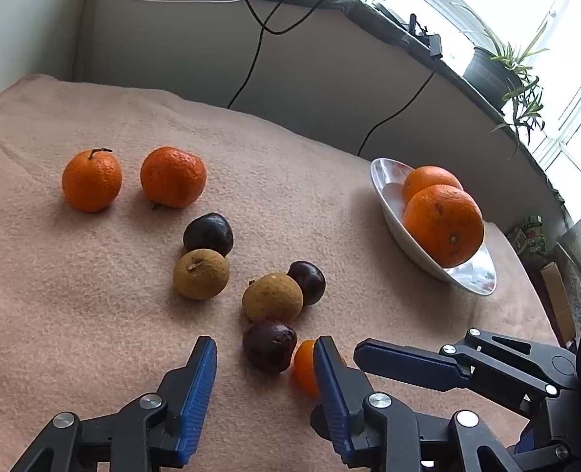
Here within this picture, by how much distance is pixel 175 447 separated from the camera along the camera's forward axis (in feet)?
0.18

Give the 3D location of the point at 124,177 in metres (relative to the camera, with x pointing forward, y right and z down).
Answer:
(0.174, -0.108, -0.041)

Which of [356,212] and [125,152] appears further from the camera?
[356,212]

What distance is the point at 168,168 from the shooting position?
15.4cm

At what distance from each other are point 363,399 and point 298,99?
17.35 inches

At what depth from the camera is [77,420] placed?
5.4 centimetres

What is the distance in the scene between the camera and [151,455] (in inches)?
2.15

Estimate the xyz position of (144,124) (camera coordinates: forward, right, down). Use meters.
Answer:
(0.218, -0.120, -0.097)

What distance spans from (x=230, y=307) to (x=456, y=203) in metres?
0.19

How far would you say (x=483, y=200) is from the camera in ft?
2.22

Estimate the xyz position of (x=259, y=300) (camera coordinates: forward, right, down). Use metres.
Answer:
(0.137, -0.014, 0.030)

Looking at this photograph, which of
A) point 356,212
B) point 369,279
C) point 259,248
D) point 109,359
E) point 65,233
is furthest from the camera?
point 356,212

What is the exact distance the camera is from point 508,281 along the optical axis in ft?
1.22

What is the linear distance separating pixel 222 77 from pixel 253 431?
1.407 ft

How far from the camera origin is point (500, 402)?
100 mm

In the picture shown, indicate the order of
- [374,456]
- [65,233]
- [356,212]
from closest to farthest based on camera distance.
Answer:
[374,456] → [65,233] → [356,212]

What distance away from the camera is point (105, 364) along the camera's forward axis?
0.315 feet

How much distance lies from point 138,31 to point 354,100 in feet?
1.13

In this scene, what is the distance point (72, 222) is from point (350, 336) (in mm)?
172

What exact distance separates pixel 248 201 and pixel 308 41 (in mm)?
309

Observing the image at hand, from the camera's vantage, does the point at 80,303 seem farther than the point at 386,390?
No

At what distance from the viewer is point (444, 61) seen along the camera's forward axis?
1.352 ft

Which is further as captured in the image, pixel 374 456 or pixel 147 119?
pixel 147 119
